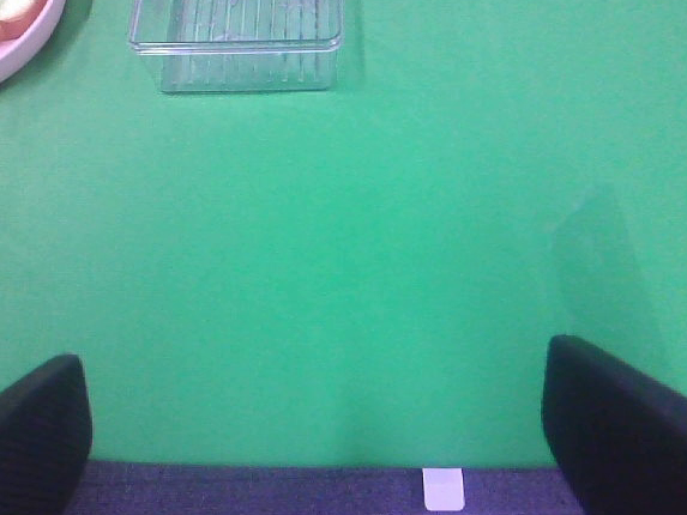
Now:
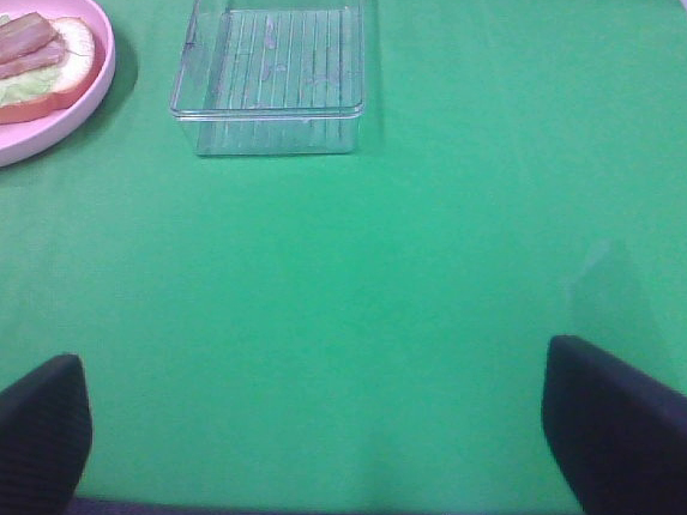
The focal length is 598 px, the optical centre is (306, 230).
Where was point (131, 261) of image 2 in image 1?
[96, 211]
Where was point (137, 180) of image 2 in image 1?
[98, 120]
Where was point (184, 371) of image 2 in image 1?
[158, 328]
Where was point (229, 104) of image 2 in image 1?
[195, 33]
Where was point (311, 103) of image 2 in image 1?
[284, 33]
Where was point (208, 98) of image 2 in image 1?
[171, 27]
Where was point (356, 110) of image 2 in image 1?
[334, 43]
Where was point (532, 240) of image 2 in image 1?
[517, 183]
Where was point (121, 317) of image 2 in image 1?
[89, 272]
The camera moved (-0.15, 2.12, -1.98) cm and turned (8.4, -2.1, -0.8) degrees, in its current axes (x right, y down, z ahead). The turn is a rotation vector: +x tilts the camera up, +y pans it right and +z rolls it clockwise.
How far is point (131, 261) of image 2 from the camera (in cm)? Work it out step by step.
In image 1: (96, 211)
Lens distortion: small
Without the rotation = (96, 211) rotated by (-8.4, 2.1, 0.8) degrees = (119, 296)
Parallax in y = 296 − 261 = 35 px
Pixels from centre = 296 − 230 = 66 px
Depth = (focal length × move down − pixels from centre × move ahead) ÷ parallax = (598 × 2.12 − 66 × (-1.98)) ÷ 35 = (1267.76 − (-130.68)) ÷ 35 = 1398.44 ÷ 35 = 40.0 cm
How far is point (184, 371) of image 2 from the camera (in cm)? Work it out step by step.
In image 1: (158, 328)
Lens distortion: small
Without the rotation = (158, 328) rotated by (-8.4, 2.1, 0.8) degrees = (174, 418)
Parallax in y = 418 − 371 = 47 px
Pixels from centre = 418 − 230 = 188 px
Depth = (focal length × move down − pixels from centre × move ahead) ÷ parallax = (598 × 2.12 − 188 × (-1.98)) ÷ 47 = (1267.76 − (-372.24)) ÷ 47 = 1640 ÷ 47 = 34.9 cm
